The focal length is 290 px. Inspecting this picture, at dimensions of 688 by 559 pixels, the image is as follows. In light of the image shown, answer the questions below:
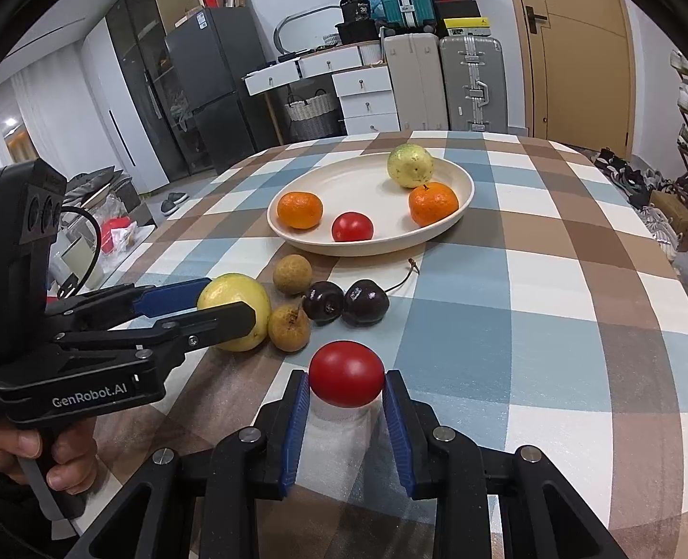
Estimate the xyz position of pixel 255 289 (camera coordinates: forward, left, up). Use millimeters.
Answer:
(194, 60, -6)

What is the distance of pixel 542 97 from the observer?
1.642m

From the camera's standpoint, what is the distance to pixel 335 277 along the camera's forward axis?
248 mm

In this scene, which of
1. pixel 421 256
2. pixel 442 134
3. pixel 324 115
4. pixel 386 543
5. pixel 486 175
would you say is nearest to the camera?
pixel 386 543

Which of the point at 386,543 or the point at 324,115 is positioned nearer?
the point at 386,543

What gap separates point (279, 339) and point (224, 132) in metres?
2.619

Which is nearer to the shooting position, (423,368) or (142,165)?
(423,368)

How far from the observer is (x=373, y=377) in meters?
0.117

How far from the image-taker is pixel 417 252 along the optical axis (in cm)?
25.2

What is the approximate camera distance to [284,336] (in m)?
0.184

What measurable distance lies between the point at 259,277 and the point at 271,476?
0.225 m

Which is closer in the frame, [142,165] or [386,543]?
[386,543]

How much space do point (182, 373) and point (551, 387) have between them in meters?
0.266

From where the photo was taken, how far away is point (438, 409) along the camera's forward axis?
0.480 ft

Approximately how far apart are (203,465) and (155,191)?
4073 millimetres

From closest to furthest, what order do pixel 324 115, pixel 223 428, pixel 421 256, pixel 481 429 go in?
pixel 481 429
pixel 223 428
pixel 421 256
pixel 324 115

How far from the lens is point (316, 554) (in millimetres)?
96

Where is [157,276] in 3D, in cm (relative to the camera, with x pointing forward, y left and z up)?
(33.0, 24.5, 1.0)

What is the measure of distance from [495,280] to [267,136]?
253.6cm

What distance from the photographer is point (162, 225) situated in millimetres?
473

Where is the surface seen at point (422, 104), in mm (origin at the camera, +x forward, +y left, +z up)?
(1668, -517, 1188)

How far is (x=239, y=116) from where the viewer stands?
2.062 metres

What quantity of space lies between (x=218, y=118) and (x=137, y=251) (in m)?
2.289
